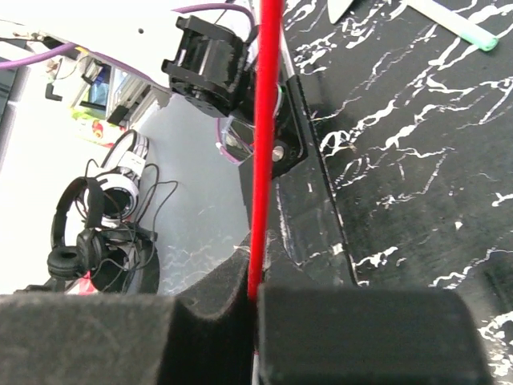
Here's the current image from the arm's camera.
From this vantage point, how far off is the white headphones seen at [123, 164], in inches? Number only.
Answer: 26.8
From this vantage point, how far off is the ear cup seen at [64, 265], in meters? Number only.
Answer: 0.601
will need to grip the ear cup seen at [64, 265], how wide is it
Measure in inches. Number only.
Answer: 2.1
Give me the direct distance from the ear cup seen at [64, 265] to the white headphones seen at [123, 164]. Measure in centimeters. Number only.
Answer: 21.0
